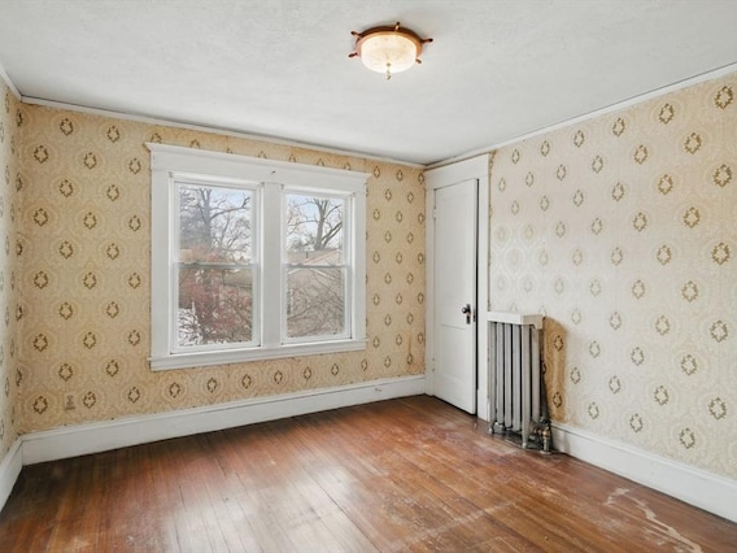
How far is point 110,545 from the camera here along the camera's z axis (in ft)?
7.15

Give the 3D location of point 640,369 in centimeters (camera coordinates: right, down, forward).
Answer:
(187, 64, 300)

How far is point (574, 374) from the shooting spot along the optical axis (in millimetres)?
3419

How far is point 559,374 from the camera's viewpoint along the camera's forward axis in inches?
139

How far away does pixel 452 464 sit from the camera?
317cm

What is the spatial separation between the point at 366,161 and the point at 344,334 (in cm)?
185

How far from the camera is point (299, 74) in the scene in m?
2.64

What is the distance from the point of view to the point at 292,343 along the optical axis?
417 cm

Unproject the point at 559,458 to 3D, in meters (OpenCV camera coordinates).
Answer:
(1.46, 1.40, 3.32)

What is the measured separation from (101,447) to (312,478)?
171cm

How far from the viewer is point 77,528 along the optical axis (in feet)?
7.59

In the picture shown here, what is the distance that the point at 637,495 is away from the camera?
2.78 metres

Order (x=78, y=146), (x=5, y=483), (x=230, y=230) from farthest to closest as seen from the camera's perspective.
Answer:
1. (x=230, y=230)
2. (x=78, y=146)
3. (x=5, y=483)

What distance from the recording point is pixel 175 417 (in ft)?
11.8

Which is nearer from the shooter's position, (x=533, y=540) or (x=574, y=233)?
(x=533, y=540)

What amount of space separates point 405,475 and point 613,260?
7.04ft

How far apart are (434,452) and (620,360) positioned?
1.54 m

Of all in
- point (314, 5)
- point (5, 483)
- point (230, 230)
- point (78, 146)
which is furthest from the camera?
point (230, 230)

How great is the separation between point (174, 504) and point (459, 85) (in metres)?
3.16

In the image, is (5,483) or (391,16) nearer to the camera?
(391,16)

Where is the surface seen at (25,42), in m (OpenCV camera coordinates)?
(-1.85, -1.26, 2.28)

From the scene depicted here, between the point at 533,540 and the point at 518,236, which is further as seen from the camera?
the point at 518,236

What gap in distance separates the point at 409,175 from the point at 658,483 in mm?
3509
